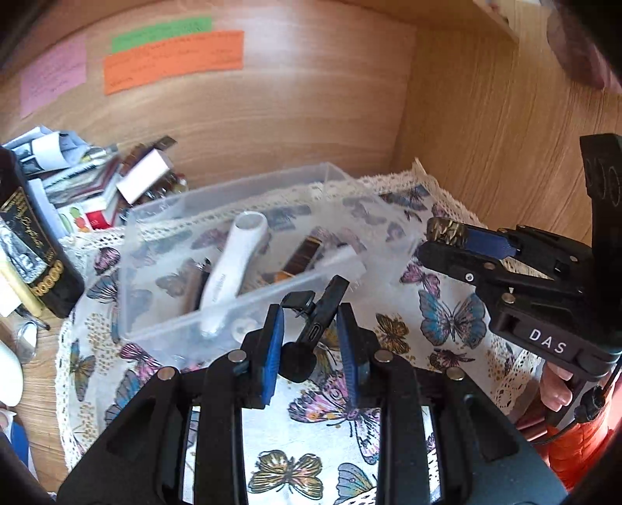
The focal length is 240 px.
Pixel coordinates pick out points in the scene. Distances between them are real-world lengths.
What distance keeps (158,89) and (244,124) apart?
5.85 inches

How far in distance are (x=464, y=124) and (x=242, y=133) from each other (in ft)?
1.170

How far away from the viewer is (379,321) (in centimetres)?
21.9

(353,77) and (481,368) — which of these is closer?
(481,368)

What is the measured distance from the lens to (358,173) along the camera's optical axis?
0.472 metres

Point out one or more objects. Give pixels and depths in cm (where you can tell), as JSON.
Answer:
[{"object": "dark bottle", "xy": [35, 249]}, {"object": "small black gadget", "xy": [310, 333], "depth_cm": 11.2}, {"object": "butterfly-print cloth", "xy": [447, 323], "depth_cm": 22.0}, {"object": "dark patterned cup", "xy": [445, 231], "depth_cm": 13.3}, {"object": "clear plastic bin", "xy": [163, 268]}]

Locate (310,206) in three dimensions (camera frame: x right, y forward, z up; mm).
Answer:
(-2, 350, 66)

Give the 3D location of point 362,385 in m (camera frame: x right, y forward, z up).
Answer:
(0.017, 0.067, -0.043)

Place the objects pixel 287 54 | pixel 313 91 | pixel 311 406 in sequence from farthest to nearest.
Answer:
pixel 313 91
pixel 287 54
pixel 311 406

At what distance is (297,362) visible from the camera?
98mm

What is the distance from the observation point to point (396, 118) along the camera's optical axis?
15.99 inches

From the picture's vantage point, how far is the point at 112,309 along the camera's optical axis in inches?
7.13

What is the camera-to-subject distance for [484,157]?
0.274 metres

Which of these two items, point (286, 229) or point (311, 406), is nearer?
point (311, 406)

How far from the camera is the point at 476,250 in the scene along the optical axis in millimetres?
140

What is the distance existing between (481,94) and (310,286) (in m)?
0.377

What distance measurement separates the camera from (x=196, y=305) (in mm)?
197

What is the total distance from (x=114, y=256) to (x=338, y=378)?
0.938ft
